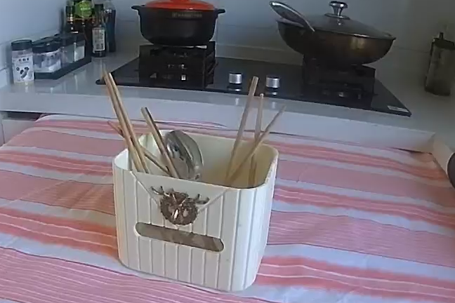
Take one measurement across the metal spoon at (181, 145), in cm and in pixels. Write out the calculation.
Actual size ≈ 6.3 cm
Endpoints: (170, 130), (200, 172)
Size in the image = √((200 - 170)² + (172 - 130)²) = 52 px
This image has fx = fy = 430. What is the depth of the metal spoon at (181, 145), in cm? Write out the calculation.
Depth = focal length · actual size / size in the image = 430 · 6.3 / 52 = 52.1 cm
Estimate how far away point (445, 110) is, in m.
0.99
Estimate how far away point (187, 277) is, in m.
0.46
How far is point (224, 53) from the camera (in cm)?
137.8
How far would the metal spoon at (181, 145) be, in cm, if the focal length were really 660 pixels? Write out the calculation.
Depth = focal length · actual size / size in the image = 660 · 6.3 / 52 = 80.0 cm
